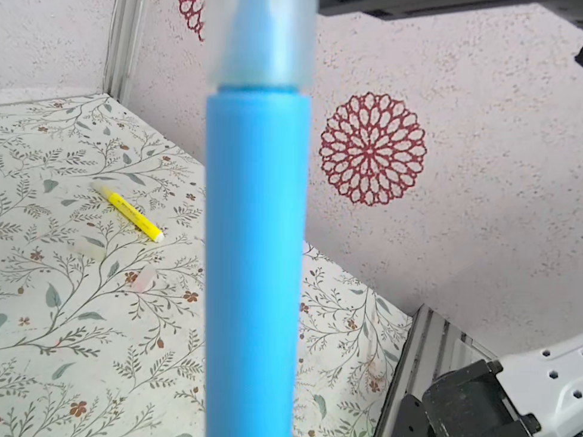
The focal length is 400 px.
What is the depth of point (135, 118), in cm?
78.6
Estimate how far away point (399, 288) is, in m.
0.690
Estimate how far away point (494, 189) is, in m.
0.566
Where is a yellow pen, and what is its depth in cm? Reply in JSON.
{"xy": [109, 193], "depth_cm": 58.1}
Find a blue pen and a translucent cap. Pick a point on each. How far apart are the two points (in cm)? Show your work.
Blue pen: at (256, 354), depth ≈ 6.1 cm
Translucent cap: at (244, 6), depth ≈ 5.2 cm
Difference in the image plane ≈ 4.5 cm
Depth difference = 6.1 - 5.2 = 0.9 cm
Straight-line distance = √(difference in the image plane² + depth difference²) = √(4.5² + 0.9²) = 4.6 cm
